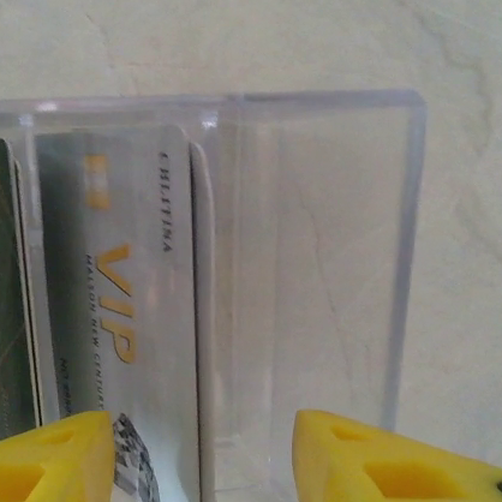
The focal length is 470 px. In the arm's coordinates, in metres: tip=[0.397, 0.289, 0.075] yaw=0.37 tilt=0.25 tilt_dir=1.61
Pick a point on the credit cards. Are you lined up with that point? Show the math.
Credit cards: at (135, 330)
Going straight down, the gripper lands at: (202, 434)
Error right in the picture: about -0.013 m
Error up in the picture: about 0.018 m
Picture right, in the arm's axes = (cos(yaw), sin(yaw)) = (cos(0.37), sin(0.37)) = (0.932, 0.362)
Picture up, in the arm's axes = (-sin(yaw), cos(yaw)) = (-0.362, 0.932)
Move = error right * picture right + error up * picture up = -0.013 * (0.932, 0.362) + 0.018 * (-0.362, 0.932) = (-0.019, 0.012) m
Goal = tip + move = (0.397, 0.289) + (-0.019, 0.012) = (0.378, 0.301) m
Distance to move = sqrt((-0.019)^2 + 0.012^2) = 0.022 m
Lined up (within 0.02 m)? 0.022 >= 0.02, so no
